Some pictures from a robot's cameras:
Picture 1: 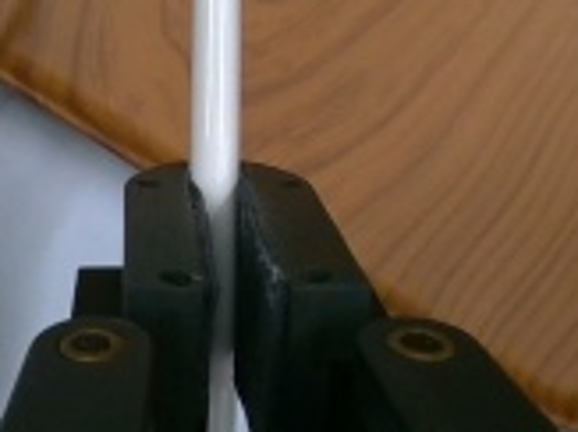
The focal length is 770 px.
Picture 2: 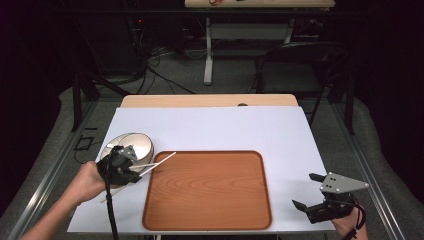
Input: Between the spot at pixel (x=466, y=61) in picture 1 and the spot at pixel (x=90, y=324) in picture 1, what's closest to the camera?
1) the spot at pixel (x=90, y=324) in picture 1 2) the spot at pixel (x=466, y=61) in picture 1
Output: 1
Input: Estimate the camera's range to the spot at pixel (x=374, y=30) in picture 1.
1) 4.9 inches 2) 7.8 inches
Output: 2
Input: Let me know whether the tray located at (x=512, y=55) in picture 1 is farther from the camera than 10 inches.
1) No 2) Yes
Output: 1
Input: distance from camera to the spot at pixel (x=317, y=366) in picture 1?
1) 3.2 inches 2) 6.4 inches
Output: 1
